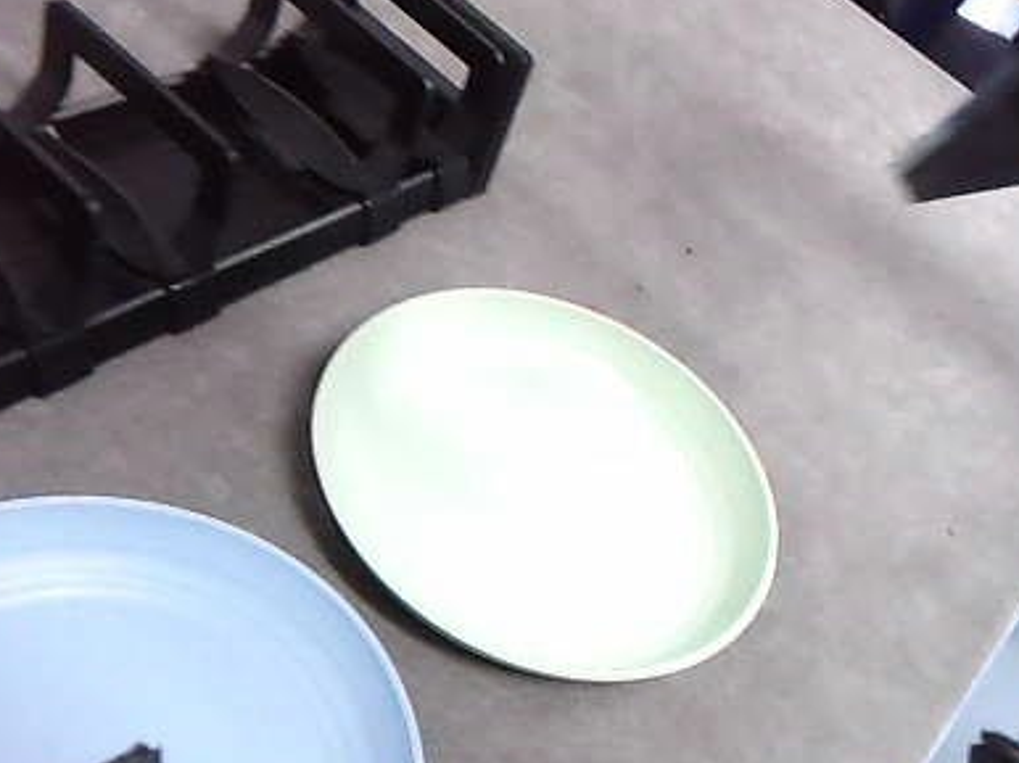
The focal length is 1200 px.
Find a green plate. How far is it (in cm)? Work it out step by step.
Position in the image: (545, 484)
Endpoints: (322, 375), (764, 595)
Apparent size = √((764 − 322)² + (595 − 375)²) = 494 px
True size ≈ 20.2 cm
Depth = focal length × true size / apparent size = 1200 × 20.2 / 494 = 49.1 cm
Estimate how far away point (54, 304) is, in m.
0.437
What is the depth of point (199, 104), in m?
0.558
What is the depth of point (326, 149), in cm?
55.7
